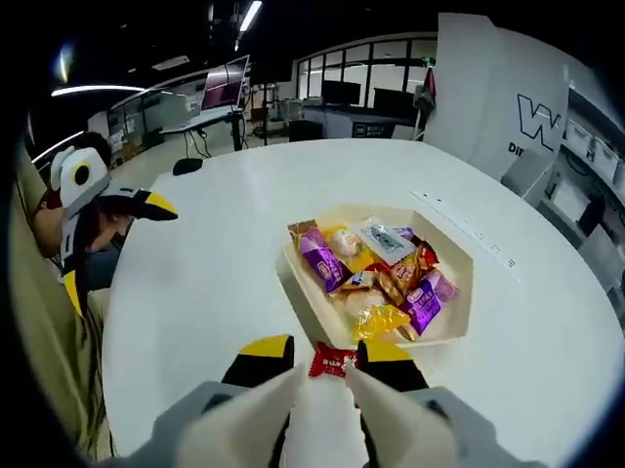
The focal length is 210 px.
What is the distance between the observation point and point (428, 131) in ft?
6.62

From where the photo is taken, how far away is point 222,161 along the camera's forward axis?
1.683ft

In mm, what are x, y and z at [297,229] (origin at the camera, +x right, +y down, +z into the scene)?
(-26, -17, 213)

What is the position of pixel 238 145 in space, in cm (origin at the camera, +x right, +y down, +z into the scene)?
(-39.4, -47.5, 83.8)

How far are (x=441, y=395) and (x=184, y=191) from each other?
50.7cm

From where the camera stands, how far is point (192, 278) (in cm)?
20.8

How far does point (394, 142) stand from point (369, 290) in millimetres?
803

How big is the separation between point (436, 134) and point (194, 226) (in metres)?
2.64

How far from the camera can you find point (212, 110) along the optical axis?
673 mm

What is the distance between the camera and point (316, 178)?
41.4 cm

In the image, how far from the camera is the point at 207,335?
0.522 feet

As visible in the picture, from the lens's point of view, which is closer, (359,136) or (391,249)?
(391,249)

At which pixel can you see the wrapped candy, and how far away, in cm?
[333, 361], 14.2 cm

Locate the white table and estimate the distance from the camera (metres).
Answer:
(195, 292), 0.194 metres

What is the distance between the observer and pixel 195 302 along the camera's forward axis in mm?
184

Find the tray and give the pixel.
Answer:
[303, 302]

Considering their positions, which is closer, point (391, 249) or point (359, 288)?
point (359, 288)

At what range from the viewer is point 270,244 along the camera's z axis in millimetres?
258

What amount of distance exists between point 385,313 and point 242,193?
32.5cm

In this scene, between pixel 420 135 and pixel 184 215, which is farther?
pixel 420 135
